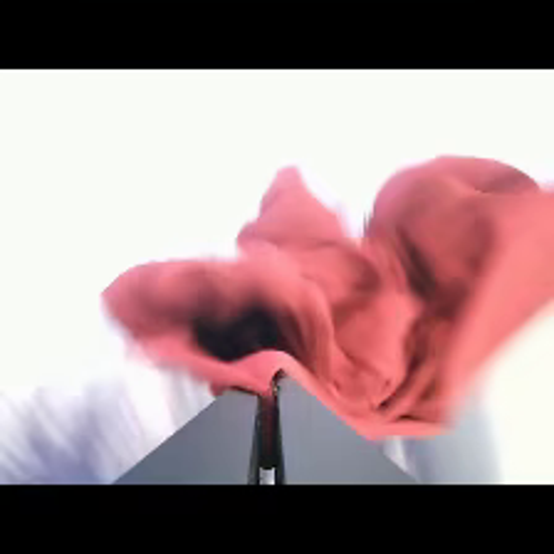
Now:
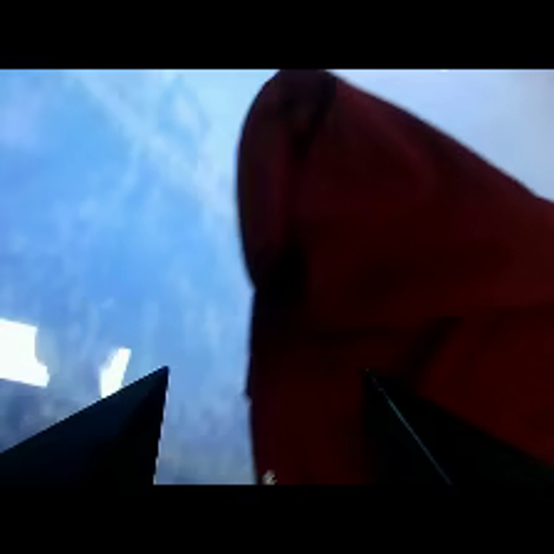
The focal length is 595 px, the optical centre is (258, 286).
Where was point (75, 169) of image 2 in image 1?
out of view
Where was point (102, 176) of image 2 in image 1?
out of view
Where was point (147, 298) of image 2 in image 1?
out of view
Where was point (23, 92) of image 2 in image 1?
out of view
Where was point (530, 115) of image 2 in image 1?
out of view
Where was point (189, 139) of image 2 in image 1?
out of view
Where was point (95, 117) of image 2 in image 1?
out of view
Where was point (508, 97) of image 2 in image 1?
out of view
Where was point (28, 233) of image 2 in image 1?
out of view
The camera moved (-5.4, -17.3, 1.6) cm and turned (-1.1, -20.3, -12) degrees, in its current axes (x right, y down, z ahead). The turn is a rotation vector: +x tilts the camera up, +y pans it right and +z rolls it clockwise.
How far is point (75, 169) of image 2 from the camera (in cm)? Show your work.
Match in image 1: out of view, so can't triangulate
Estimated depth ~ 27.9 cm
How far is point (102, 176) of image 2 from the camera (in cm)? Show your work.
Match in image 1: out of view, so can't triangulate
Estimated depth ~ 28.2 cm
